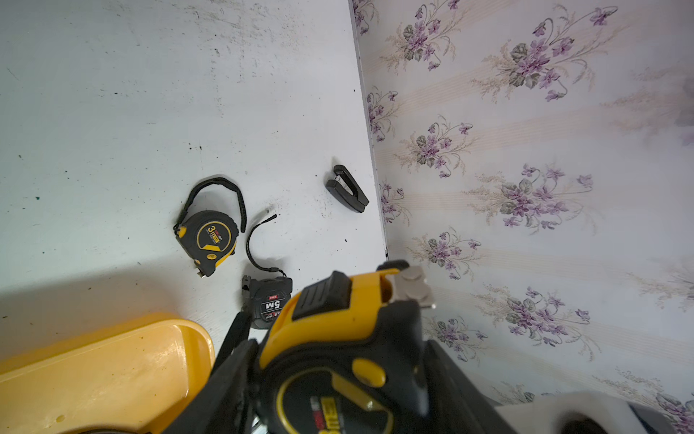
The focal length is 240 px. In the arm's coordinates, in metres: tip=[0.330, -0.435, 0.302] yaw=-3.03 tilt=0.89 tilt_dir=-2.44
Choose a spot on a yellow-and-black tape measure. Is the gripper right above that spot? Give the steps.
Yellow-and-black tape measure: pixel (337, 323)
Going straight down, the gripper lands at: (343, 352)
Error right in the picture ~ -0.015 m
Error up in the picture ~ 0.020 m
Picture right, in the arm's axes = (cos(yaw), sin(yaw)) = (cos(-3.03), sin(-3.03)) = (-0.994, -0.111)
Picture up, in the arm's axes = (-sin(yaw), cos(yaw)) = (0.111, -0.994)
Move = error right * picture right + error up * picture up = -0.015 * (-0.994, -0.111) + 0.020 * (0.111, -0.994) = (0.017, -0.018) m
Target = tip + move = (0.330, -0.435) + (0.017, -0.018) = (0.347, -0.453) m
Length of the move = sqrt(0.017**2 + (-0.018)**2) = 0.025 m
Lined up (within 0.02 m)? 0.025 >= 0.02, so no
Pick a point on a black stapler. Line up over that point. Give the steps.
Black stapler: pixel (347, 188)
Going straight down, the gripper lands at: (343, 352)
Error right in the picture ~ 0.293 m
Error up in the picture ~ 0.090 m
Picture right, in the arm's axes = (cos(yaw), sin(yaw)) = (cos(-3.03), sin(-3.03)) = (-0.994, -0.111)
Picture up, in the arm's axes = (-sin(yaw), cos(yaw)) = (0.111, -0.994)
Move = error right * picture right + error up * picture up = 0.293 * (-0.994, -0.111) + 0.090 * (0.111, -0.994) = (-0.281, -0.122) m
Target = tip + move = (0.330, -0.435) + (-0.281, -0.122) = (0.049, -0.557) m
Length of the move = sqrt((-0.281)**2 + (-0.122)**2) = 0.306 m
Lined up before moving (within 0.02 m)? 0.306 >= 0.02, so no
